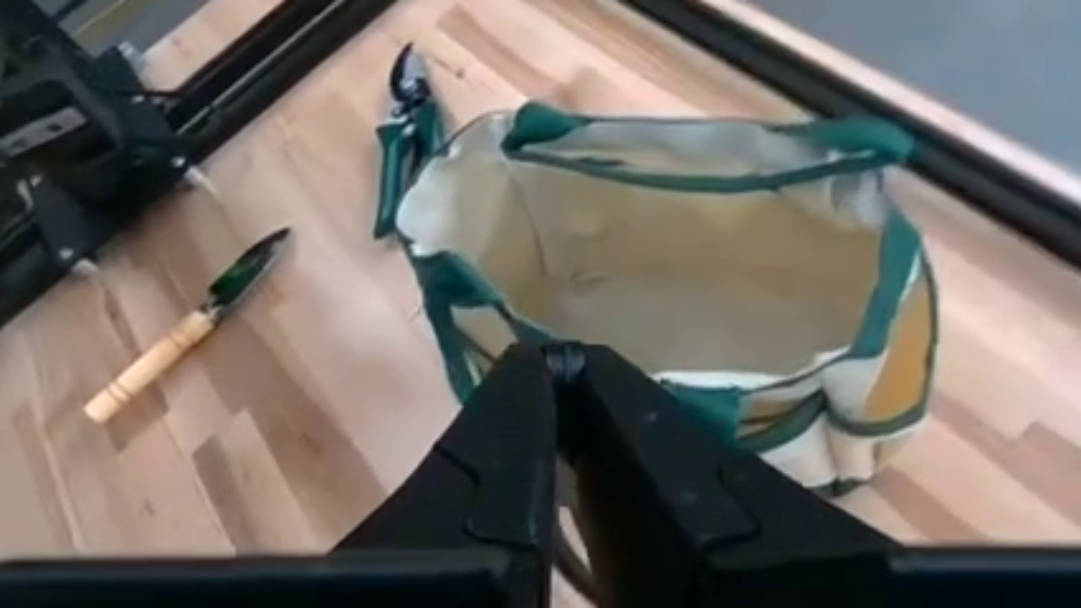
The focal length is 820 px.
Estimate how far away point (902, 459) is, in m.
0.363
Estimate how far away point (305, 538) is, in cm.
44.6
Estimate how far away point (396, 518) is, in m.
0.062
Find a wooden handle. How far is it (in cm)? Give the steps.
Location: (183, 338)
Edges: (92, 416), (208, 315)
Span in the image = sqrt((208 - 92)**2 + (416 - 315)**2) = 154 px
Physical span ~ 9.6 cm
Depth = focal length * physical span / span in the image = 820 * 9.6 / 154 = 51.1 cm
